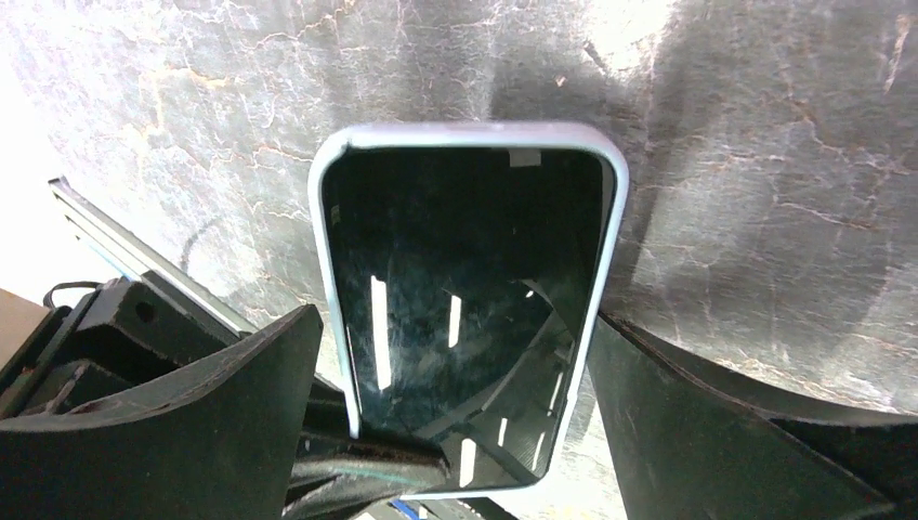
> Give me the width of the screen located at (466, 314), please. I need it in cm. Roughly is fine. Tell me briefly.
Somewhere near 7 centimeters.
